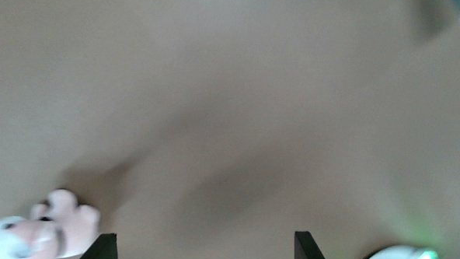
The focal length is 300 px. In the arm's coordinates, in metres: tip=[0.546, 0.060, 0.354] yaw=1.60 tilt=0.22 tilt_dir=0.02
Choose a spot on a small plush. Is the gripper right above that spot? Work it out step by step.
Small plush: at (19, 250)
Going straight down, the gripper lands at: (216, 91)
Offset right in the picture ≈ -0.280 m
Offset up in the picture ≈ -0.186 m
Picture right, in the arm's axes = (cos(yaw), sin(yaw)) = (cos(1.60), sin(1.60)) = (-0.029, 1.000)
Picture up, in the arm's axes = (-sin(yaw), cos(yaw)) = (-1.000, -0.029)
Move = offset right × picture right + offset up × picture up = -0.280 × (-0.029, 1.000) + (-0.186) × (-1.000, -0.029) = (0.194, -0.275) m
Target = tip + move = (0.546, 0.060) + (0.194, -0.275) = (0.740, -0.215) m
Length of the move = √(0.194² + (-0.275)²) = 0.337 m
Lined up (within 0.02 m)? 0.337 ≥ 0.02, so no
